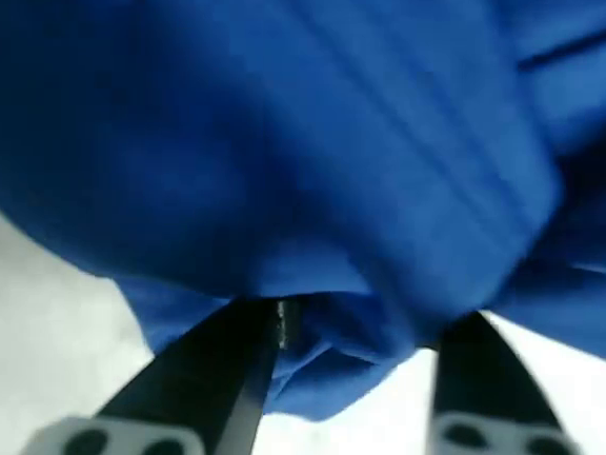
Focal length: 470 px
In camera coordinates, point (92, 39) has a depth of 99 millimeters.
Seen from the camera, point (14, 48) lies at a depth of 102 millimeters.
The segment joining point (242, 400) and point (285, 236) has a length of 42 millimeters.
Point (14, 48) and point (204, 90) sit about 40 millimeters from each other.
